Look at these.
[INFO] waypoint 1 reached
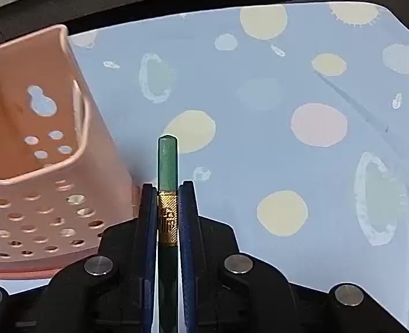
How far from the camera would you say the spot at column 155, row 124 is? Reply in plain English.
30.5 centimetres.
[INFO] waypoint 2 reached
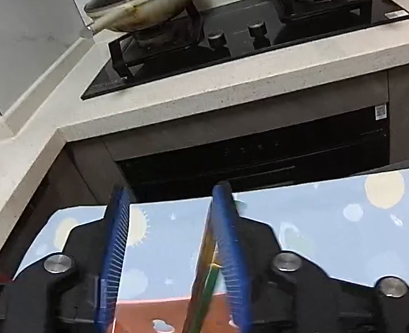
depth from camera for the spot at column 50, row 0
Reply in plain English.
Estimated at 94.6 centimetres.
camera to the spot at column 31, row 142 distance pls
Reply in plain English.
The camera is 68.8 centimetres from the spot at column 31, row 142.
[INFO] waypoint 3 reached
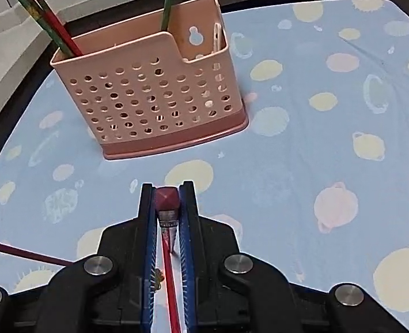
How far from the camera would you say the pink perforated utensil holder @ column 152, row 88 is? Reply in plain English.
35.9 centimetres from the camera.
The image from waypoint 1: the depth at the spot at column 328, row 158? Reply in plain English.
About 25.3 centimetres from the camera.
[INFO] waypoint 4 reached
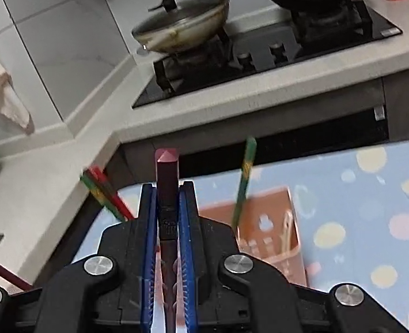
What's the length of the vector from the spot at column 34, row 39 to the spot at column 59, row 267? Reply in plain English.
Around 60.0 centimetres.
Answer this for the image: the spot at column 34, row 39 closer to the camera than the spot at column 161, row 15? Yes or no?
Yes.
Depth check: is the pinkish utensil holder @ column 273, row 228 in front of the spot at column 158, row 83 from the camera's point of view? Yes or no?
Yes.
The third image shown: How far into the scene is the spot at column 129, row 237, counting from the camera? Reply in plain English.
Somewhere near 9.4 centimetres.
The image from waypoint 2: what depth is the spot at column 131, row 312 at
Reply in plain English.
Depth: 24.3 centimetres.
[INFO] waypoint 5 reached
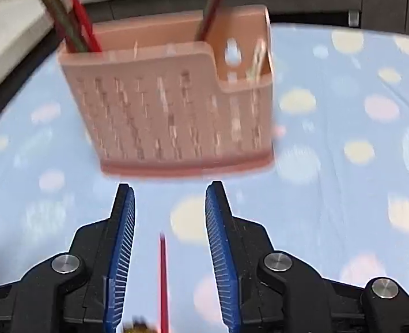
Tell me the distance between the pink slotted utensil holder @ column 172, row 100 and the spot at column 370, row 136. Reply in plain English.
Looks like 22.4 centimetres.
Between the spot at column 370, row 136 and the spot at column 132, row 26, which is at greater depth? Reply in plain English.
The spot at column 370, row 136 is deeper.
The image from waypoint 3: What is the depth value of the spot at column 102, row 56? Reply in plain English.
Close to 32.5 centimetres.
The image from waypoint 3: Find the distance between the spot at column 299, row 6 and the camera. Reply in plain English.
Maybe 53.3 centimetres.
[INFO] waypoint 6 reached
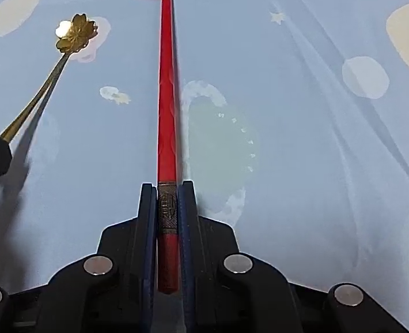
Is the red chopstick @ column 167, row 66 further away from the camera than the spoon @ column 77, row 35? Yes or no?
No.
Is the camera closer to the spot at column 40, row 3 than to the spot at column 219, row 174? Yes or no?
No.
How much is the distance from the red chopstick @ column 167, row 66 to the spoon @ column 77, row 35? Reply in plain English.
Best guess: 6.9 centimetres.
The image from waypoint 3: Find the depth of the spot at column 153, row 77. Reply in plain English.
Around 34.9 centimetres.
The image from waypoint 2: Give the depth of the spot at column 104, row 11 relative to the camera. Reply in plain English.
I'd estimate 73.7 centimetres.
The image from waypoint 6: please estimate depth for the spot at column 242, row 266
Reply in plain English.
Maybe 8.0 centimetres.
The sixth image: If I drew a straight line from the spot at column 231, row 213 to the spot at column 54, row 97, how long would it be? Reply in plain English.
roughly 11.5 centimetres
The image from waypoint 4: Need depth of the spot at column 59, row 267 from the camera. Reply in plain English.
Close to 61.5 centimetres.
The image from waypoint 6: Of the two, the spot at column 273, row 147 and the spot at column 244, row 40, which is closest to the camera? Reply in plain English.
The spot at column 273, row 147 is closer.
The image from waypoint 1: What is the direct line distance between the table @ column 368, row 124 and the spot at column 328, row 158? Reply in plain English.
Best guess: 4.9 centimetres.
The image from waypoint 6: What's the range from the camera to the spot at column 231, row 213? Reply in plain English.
Looks like 13.9 centimetres.
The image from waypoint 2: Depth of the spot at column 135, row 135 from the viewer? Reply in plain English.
I'd estimate 71.0 centimetres.
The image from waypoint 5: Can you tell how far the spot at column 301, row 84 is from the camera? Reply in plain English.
Roughly 44.3 centimetres from the viewpoint.
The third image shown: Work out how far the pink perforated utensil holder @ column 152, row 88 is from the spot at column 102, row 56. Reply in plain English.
Roughly 6.2 centimetres in a straight line.
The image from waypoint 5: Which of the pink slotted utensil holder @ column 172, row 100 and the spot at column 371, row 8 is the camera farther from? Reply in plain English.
The spot at column 371, row 8 is further.
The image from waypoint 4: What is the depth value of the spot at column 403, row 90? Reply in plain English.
73.7 centimetres.
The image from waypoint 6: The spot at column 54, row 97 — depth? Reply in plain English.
Somewhere near 18.0 centimetres.
